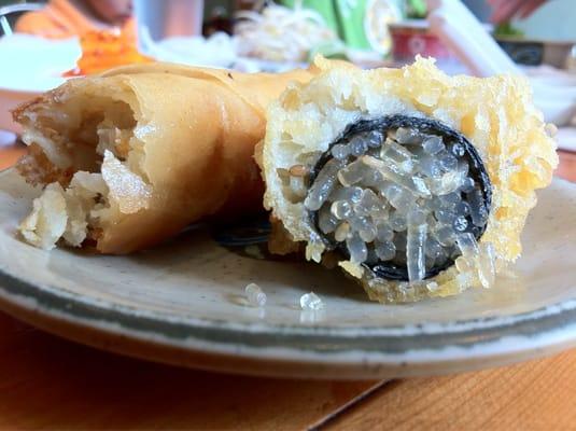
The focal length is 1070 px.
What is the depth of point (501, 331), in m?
0.14
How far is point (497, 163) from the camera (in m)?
0.17
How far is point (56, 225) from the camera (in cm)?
17.9
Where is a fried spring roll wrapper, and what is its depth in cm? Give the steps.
Pixel: (143, 152)
Endpoints: (31, 182), (309, 77)
Size in pixels = sqrt((309 - 31)^2 + (182 - 77)^2) = 297 px
Actual size ≈ 5.2 cm
Depth = focal length * actual size / size in pixels = 1070 * 5.2 / 297 = 18.7 cm
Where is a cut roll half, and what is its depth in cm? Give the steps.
Pixel: (406, 176)
Endpoints: (262, 167), (550, 180)
Size in pixels = sqrt((550 - 262)^2 + (180 - 167)^2) = 288 px
Actual size ≈ 4.6 cm
Depth = focal length * actual size / size in pixels = 1070 * 4.6 / 288 = 17.1 cm
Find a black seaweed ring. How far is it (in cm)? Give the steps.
Pixel: (420, 126)
Endpoints: (340, 251), (459, 133)
Size in pixels = sqrt((459 - 340)^2 + (251 - 133)^2) = 168 px
Actual size ≈ 2.7 cm
Depth = focal length * actual size / size in pixels = 1070 * 2.7 / 168 = 17.2 cm
